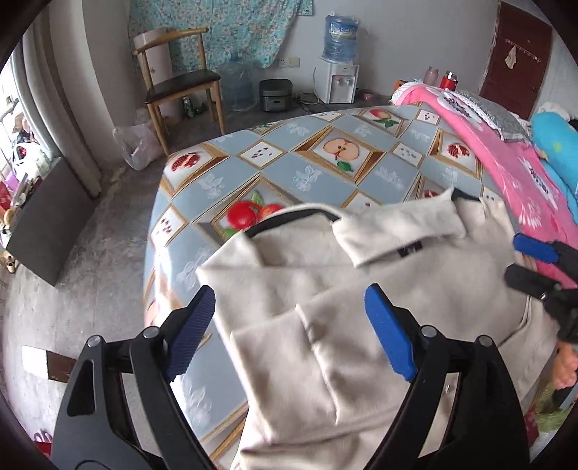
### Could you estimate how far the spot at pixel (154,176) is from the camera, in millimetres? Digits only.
1048

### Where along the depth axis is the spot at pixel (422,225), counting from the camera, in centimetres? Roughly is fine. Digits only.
24

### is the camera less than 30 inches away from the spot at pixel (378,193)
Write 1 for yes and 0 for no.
1

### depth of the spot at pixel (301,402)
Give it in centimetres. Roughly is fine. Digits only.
15

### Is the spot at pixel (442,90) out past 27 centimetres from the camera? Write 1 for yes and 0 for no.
1

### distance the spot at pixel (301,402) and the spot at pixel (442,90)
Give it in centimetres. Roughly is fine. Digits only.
102

